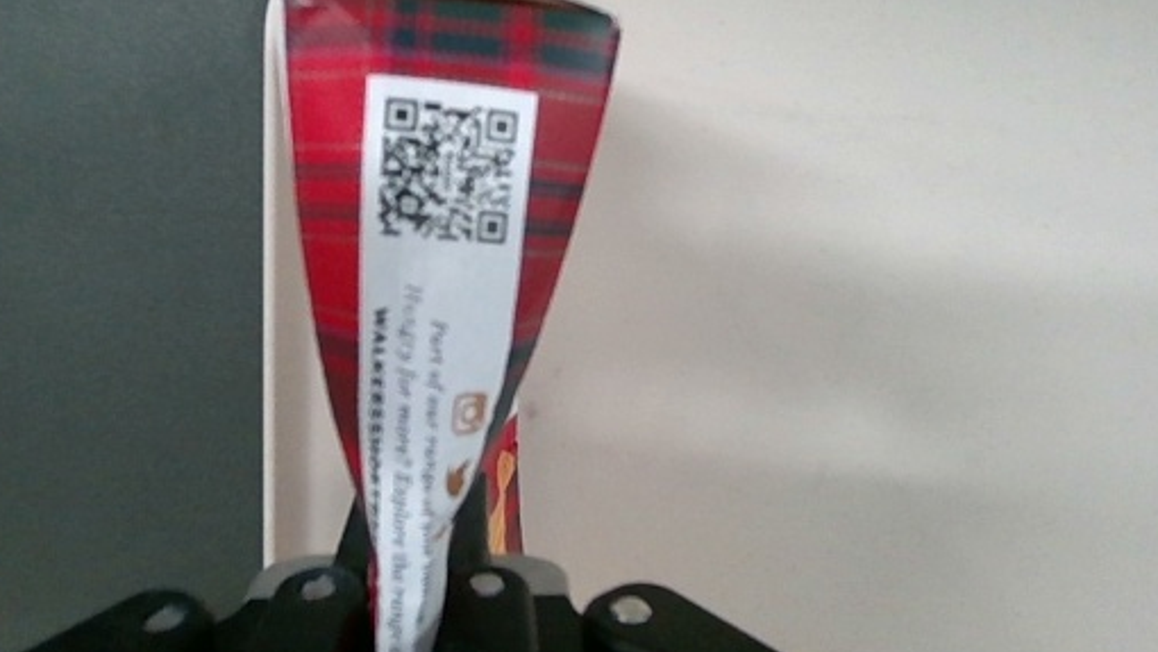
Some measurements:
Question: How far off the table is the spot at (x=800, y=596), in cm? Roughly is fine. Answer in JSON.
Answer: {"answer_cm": 0}

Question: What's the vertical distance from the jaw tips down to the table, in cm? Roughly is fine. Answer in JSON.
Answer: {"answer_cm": 7}

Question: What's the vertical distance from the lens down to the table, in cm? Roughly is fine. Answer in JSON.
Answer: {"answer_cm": 23}

